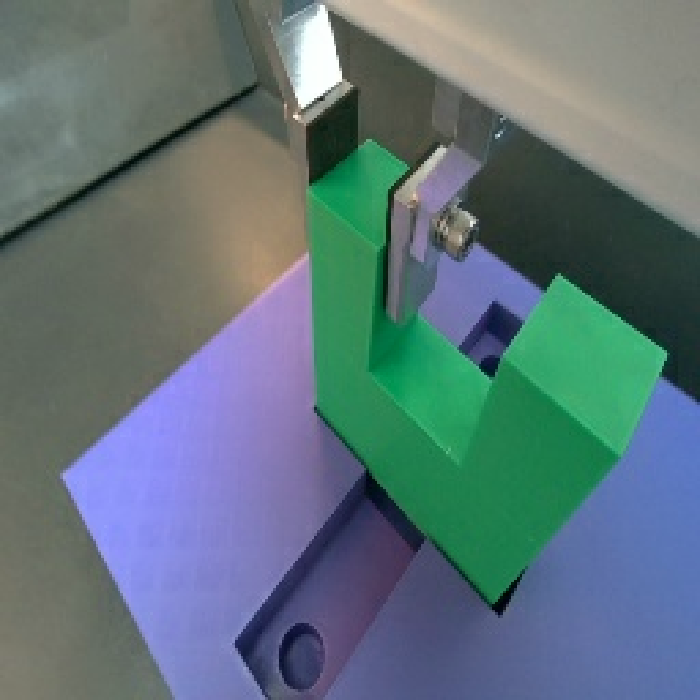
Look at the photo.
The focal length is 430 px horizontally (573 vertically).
The distance between the camera and the spot at pixel column 50, row 635 comes out to 8.2 inches.
Given the spot at pixel column 138, row 258 and the spot at pixel column 206, row 397, the farther one from the lens is the spot at pixel column 138, row 258.
Measured from the camera, the spot at pixel column 36, row 441 is 10.2 inches away.
In this image, the depth of the spot at pixel column 321, row 72 is roughly 5.1 inches.
The image puts the spot at pixel column 408, row 381 at a depth of 6.3 inches.
